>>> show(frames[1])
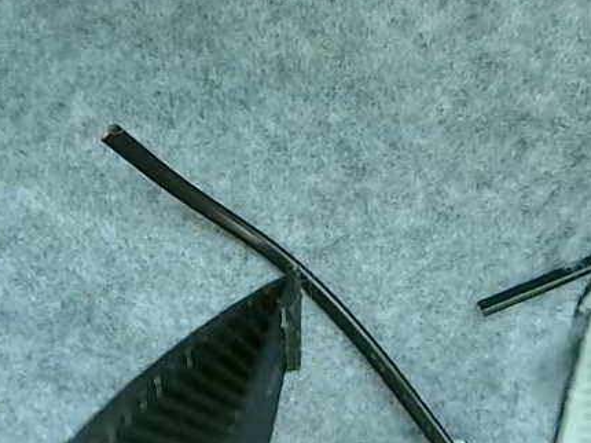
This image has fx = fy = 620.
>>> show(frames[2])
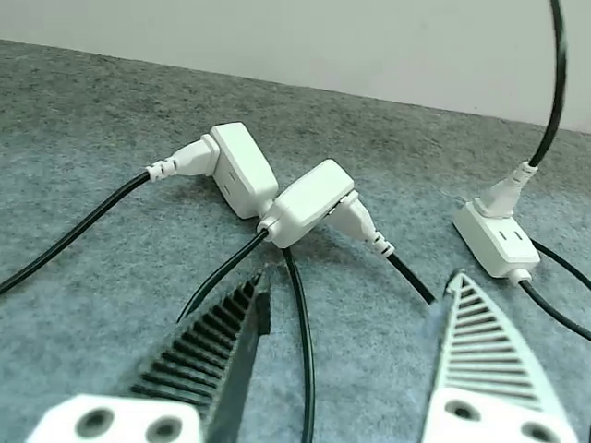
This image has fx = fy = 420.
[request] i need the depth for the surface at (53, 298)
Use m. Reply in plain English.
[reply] That's 0.174 meters.
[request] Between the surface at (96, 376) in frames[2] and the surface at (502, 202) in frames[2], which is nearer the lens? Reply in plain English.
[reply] The surface at (96, 376) in frames[2] is closer.
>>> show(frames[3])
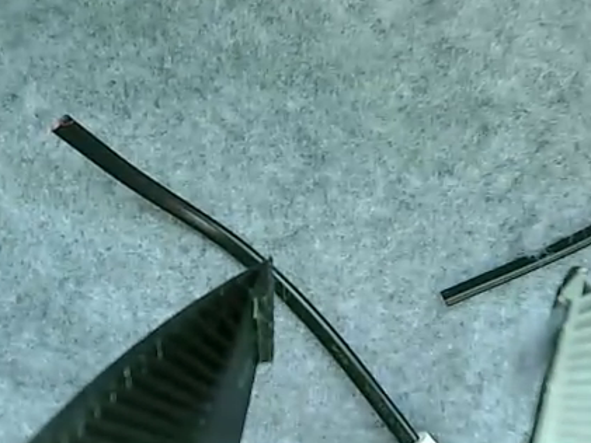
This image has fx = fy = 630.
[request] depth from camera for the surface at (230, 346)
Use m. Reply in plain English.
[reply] Its depth is about 0.110 meters.
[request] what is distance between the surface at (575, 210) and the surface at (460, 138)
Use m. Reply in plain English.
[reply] Just about 0.036 meters.
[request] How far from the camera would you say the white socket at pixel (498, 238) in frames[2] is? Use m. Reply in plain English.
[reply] I'd estimate 0.245 meters.
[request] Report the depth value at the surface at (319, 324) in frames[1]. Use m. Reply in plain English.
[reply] Estimated at 0.176 meters.
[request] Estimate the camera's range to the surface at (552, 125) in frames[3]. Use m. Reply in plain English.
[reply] Approximately 0.166 meters.
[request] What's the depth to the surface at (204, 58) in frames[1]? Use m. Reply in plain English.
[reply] It's about 0.172 meters away.
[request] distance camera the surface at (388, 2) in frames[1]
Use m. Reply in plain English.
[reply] The depth is 0.165 meters.
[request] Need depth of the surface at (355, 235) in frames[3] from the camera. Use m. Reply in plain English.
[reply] It's roughly 0.173 meters from the lens.
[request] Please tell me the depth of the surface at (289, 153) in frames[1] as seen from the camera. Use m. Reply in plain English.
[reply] I'd say 0.172 meters.
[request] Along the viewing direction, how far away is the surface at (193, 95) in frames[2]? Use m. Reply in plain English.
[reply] It's about 0.300 meters away.
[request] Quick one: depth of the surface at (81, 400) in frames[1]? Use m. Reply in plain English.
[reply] The camera is 0.185 meters from the surface at (81, 400) in frames[1].
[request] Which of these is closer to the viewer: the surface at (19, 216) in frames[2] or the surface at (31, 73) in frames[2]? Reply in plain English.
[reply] The surface at (19, 216) in frames[2], it seems.
